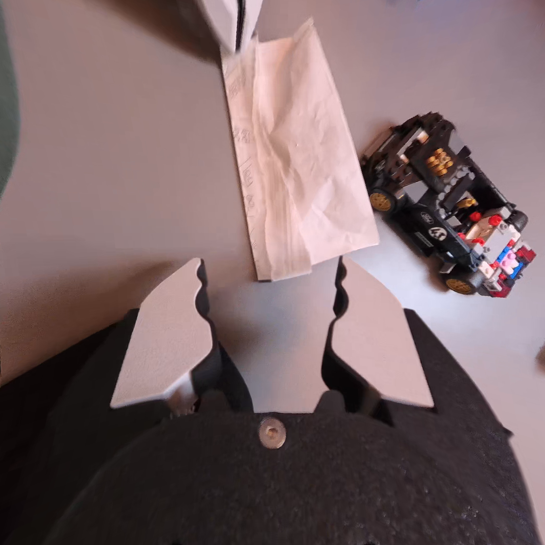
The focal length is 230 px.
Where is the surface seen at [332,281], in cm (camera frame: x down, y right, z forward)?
(0.7, 4.8, 18.1)

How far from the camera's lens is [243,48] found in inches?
6.04

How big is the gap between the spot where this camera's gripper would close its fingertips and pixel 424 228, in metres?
0.128

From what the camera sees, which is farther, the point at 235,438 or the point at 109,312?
the point at 109,312

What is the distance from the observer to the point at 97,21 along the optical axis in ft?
0.509

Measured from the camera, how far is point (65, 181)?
14.9 centimetres

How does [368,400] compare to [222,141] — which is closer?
[368,400]

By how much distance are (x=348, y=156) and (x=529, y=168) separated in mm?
209

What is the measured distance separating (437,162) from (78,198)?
24.5 cm

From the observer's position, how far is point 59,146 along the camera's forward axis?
0.490 ft

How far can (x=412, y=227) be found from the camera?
0.608ft

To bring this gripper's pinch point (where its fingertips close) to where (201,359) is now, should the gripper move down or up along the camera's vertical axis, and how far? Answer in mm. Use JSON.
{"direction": "down", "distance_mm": 34}

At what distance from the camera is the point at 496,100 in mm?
213

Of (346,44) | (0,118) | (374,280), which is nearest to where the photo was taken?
(374,280)

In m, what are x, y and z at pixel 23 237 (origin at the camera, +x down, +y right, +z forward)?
(-0.022, -0.157, 0.145)

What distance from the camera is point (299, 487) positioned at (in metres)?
0.042

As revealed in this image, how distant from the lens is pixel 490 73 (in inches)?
8.37

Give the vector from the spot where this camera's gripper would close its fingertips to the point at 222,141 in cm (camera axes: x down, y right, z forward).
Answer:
(-8.9, -3.6, 2.4)

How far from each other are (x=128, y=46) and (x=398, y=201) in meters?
0.219

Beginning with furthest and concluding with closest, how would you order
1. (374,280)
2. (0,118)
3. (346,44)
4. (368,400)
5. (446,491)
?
(346,44) > (0,118) > (374,280) > (368,400) > (446,491)

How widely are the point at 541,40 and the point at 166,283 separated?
40.7 centimetres

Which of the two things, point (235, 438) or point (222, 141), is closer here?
point (235, 438)

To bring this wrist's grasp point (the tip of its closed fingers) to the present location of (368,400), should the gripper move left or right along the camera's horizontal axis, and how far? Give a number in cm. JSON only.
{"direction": "right", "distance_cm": 2.6}

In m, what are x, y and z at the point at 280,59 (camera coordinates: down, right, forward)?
(-0.160, 0.006, 0.171)

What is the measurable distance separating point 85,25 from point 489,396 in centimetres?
42.7

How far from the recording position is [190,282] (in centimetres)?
10.2

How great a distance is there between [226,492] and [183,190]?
0.165 metres
